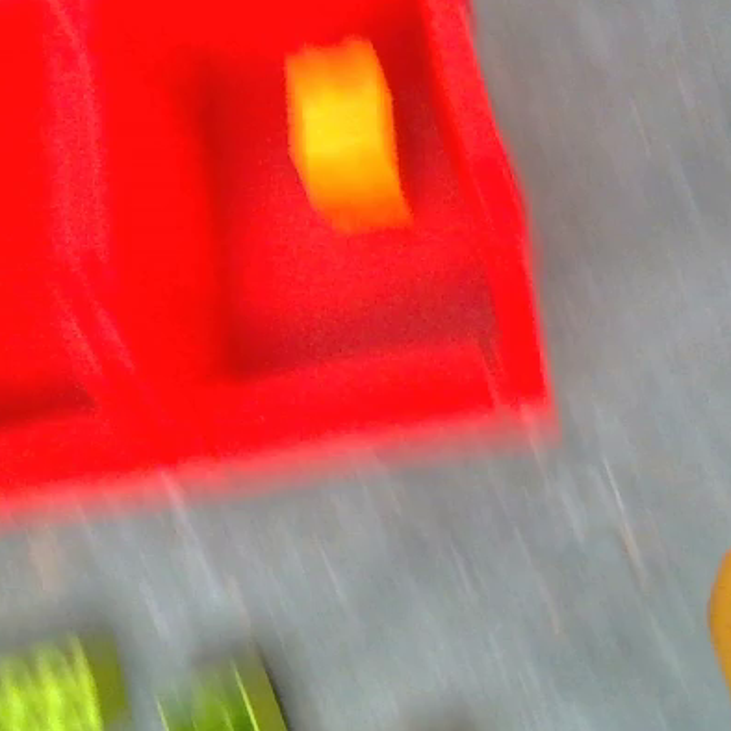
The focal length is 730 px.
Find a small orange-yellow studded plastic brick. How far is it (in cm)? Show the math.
Location: (336, 91)
Edges: (290, 147), (394, 129)
Apparent span = √((394 - 290)² + (147 - 129)²) = 106 px
Real span ≈ 3.6 cm
Distance = focal length · real span / apparent span = 730 · 3.6 / 106 = 24.8 cm
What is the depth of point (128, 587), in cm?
27.3
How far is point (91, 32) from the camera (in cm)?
22.6
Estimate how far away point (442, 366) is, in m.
0.21
